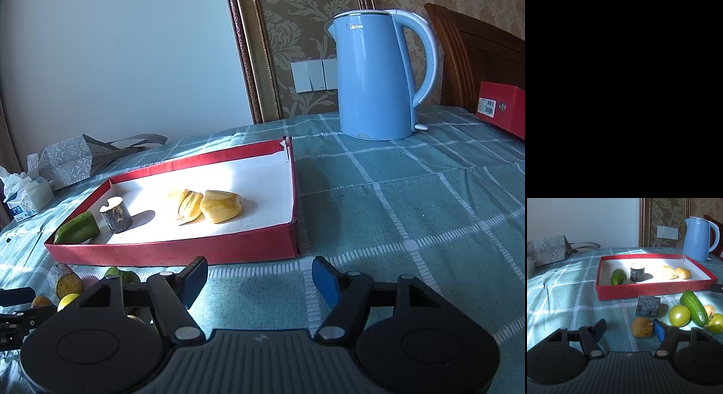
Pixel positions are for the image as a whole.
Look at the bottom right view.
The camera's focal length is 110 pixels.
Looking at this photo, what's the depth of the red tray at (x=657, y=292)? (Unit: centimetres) Somewhere near 21.8 cm.
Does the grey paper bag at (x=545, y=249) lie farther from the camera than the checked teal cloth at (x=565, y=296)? yes
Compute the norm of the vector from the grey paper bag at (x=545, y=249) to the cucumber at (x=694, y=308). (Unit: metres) Roughly 0.577 m.
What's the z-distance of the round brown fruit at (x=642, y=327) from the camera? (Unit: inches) Approximately 5.4 in.
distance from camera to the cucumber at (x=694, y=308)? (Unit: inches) 6.1 in or so.
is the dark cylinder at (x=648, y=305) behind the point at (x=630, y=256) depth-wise no
